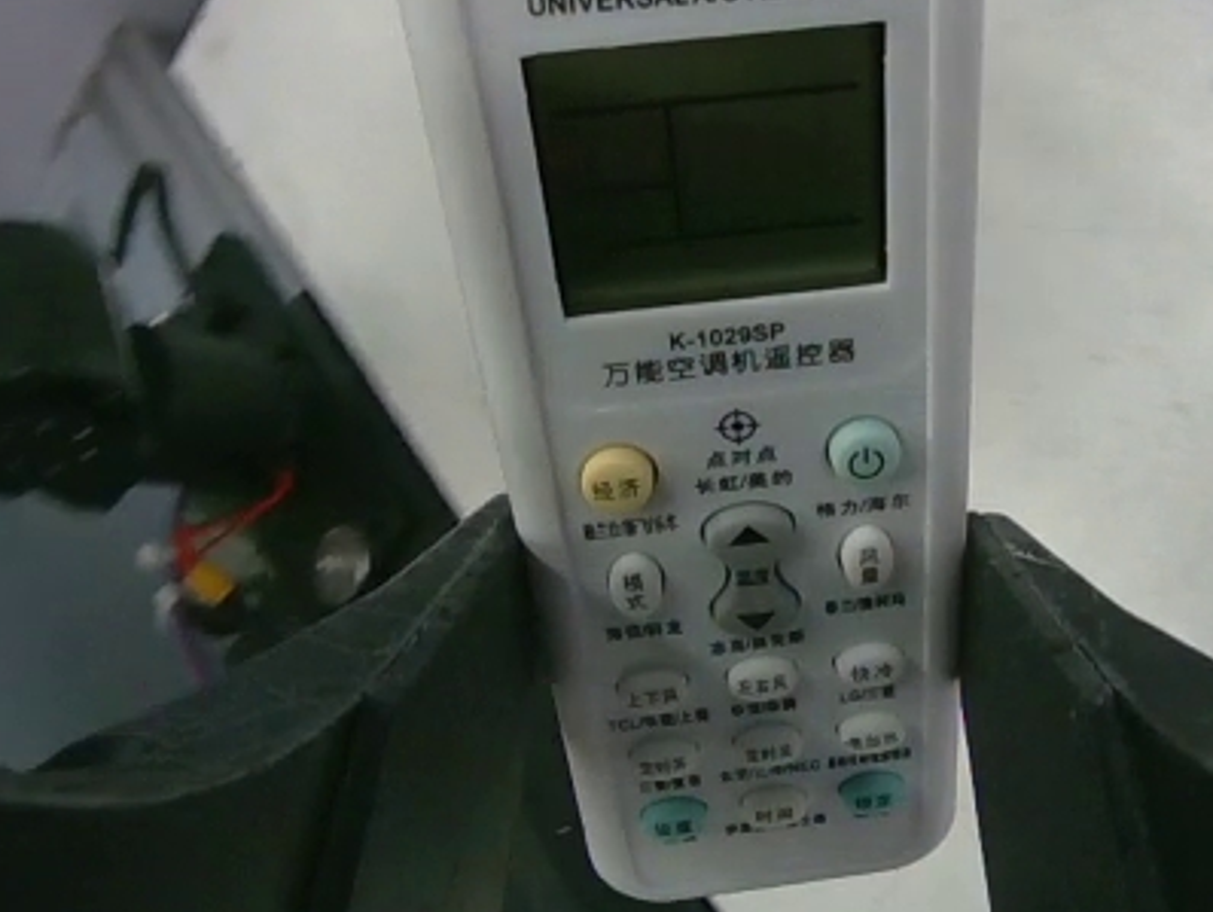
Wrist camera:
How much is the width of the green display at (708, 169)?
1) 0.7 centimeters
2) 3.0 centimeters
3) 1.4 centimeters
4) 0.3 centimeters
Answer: 2)
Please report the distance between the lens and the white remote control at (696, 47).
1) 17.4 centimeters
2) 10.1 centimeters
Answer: 2)
